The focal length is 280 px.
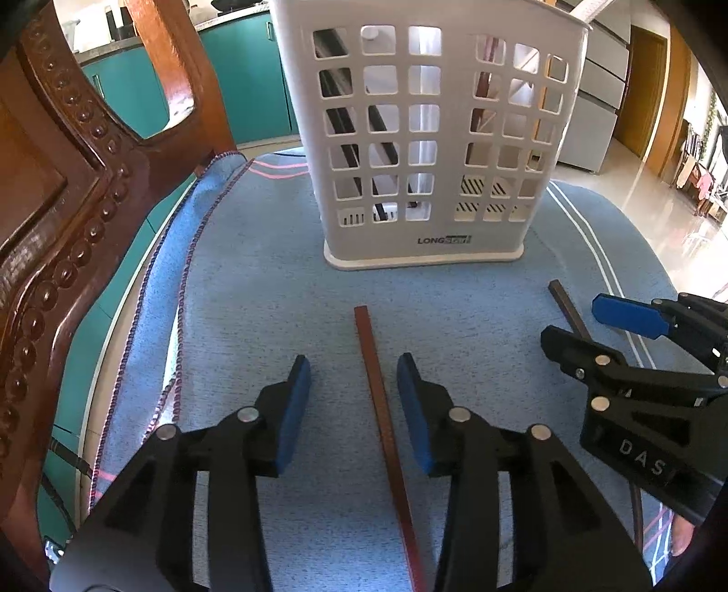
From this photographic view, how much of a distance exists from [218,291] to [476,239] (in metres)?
0.152

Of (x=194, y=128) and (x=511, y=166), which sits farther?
(x=194, y=128)

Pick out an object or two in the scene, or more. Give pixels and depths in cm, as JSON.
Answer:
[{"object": "basket", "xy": [427, 137], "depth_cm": 10.2}, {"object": "red chopstick", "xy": [381, 410], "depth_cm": 11.4}]

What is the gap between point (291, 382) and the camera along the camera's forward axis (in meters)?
0.098

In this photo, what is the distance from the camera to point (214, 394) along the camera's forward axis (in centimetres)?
11.5

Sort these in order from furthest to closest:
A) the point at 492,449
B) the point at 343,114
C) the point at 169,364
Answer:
the point at 169,364, the point at 343,114, the point at 492,449

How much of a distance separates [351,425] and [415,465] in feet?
0.108

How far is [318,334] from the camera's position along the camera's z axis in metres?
0.138

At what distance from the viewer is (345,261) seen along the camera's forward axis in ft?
0.539

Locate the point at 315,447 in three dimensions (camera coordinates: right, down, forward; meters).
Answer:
(-0.016, 0.064, 0.104)

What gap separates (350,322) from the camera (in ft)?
0.465

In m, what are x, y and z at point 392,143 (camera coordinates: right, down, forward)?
(0.017, -0.065, 0.107)

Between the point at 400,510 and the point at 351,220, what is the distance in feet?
0.453

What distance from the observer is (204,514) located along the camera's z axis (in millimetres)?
80

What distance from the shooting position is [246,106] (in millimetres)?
1091

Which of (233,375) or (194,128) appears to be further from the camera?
(194,128)

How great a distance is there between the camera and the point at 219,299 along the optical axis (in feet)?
0.470

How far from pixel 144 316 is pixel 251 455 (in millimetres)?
119
